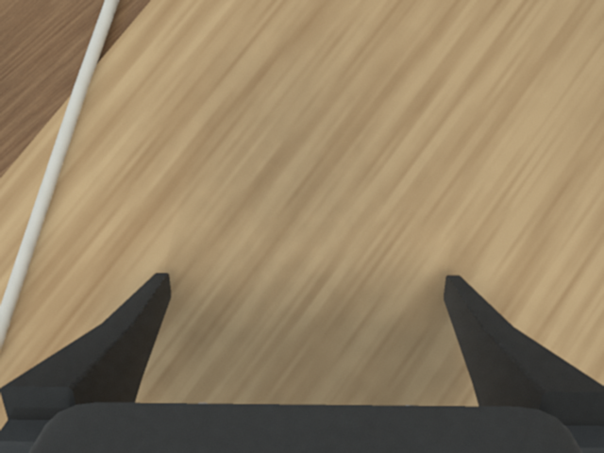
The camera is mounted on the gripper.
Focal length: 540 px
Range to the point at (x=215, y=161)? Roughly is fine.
7 inches.
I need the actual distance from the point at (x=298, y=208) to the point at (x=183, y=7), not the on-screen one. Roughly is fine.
3 inches.
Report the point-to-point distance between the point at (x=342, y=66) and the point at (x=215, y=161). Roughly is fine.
2 inches.
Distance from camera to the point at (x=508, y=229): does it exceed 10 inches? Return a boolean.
False
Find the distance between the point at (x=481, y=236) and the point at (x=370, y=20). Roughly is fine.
3 inches.
